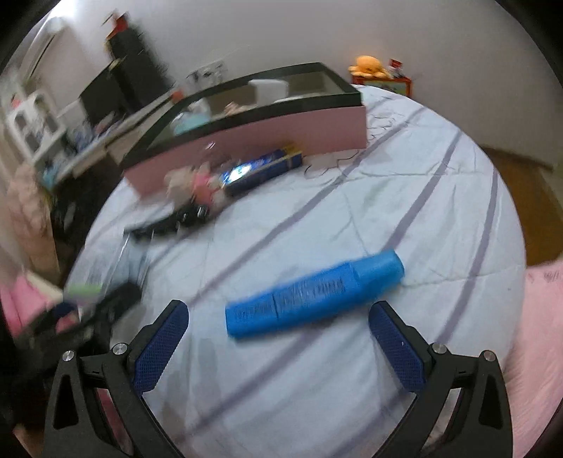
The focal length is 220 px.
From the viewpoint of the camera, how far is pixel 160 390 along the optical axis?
100 mm

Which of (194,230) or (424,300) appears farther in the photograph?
(194,230)

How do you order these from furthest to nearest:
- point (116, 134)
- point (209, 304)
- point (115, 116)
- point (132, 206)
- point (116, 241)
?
point (115, 116)
point (116, 134)
point (132, 206)
point (116, 241)
point (209, 304)

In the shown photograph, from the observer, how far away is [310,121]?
0.175 meters

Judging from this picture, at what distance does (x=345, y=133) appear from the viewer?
18.2 cm

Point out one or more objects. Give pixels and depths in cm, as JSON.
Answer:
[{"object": "pink box", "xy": [263, 141], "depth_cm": 19.2}, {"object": "blue toothpaste carton", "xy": [263, 168], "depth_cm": 18.4}, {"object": "blue highlighter", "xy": [317, 292], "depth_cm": 10.9}]

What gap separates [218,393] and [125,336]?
0.092 metres

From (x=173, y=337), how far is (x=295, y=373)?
0.208 feet

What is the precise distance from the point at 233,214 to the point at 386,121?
0.219 metres

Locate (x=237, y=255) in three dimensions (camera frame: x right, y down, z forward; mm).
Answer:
(-28, 10, 149)

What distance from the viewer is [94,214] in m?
1.360

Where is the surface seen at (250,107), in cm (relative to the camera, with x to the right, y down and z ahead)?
(-4.9, -23.8, 33.2)

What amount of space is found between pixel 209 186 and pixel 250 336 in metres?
0.118

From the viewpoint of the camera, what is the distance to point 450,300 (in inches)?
3.63

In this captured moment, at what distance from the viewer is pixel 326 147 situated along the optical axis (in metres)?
0.196

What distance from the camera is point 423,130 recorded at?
0.631 feet

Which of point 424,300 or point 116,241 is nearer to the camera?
point 424,300

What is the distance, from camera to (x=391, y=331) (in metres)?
0.080
